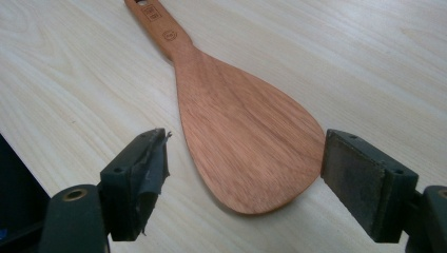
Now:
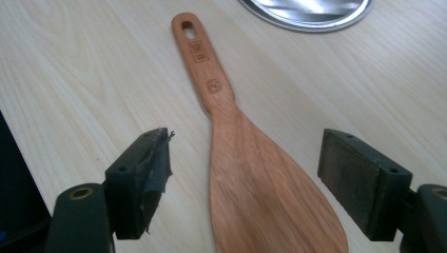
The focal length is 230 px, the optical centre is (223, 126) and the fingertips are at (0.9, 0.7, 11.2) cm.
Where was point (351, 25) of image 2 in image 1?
out of view
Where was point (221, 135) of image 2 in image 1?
[184, 72]
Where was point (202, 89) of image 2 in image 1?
[160, 40]
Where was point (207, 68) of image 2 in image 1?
[161, 23]
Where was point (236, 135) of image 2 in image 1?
[198, 69]
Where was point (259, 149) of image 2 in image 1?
[222, 75]
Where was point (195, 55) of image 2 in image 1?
[149, 16]
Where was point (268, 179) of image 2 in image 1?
[236, 98]
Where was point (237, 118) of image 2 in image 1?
[196, 55]
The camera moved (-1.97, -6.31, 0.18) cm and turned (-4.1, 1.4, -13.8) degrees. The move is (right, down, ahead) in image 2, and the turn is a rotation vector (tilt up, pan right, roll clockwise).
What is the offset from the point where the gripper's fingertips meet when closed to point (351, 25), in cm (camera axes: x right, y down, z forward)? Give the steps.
In image 1: out of view, so can't triangulate
Depth by eye ≈ 21.4 cm
Right of the camera ≈ 12.1 cm
Down from the camera ≈ -9.5 cm
From the fingertips = (right, down, depth) - fingertips = (12.1, -9.5, 21.4) - (0.9, 0.7, 11.2) = (11.2, -10.2, 10.2) cm
Would the fingertips close on that exact spot? no
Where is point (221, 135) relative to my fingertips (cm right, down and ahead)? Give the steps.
In image 1: (184, 72)
Lens distortion: small
Without the rotation = (184, 72) rotated by (4.1, -1.4, 13.8) degrees = (194, 46)
Shift in y = 46 - 135 = -89 px
Pixels from centre = 46 - 126 = -80 px
Depth = (focal length * move down - pixels from centre * move ahead) / shift = (230 * (-6.31) - (-80) * 0.18) / (-89) = (-1451.3 - (-14.4)) / (-89) = -1436.9 / (-89) = 16.1 cm
Right of the camera = (x - centre x) * depth / focal length = (221 - 223) * 16.1 / 230 = -0.1 cm
Down from the camera = (y - centre y) * depth / focal length = (135 - 126) * 16.1 / 230 = 0.6 cm
From the fingertips = (right, down, depth) - fingertips = (-0.1, 0.6, 16.1) - (0.9, 0.7, 11.2) = (-1.0, -0.1, 4.9) cm
Would the fingertips close on that exact spot? no
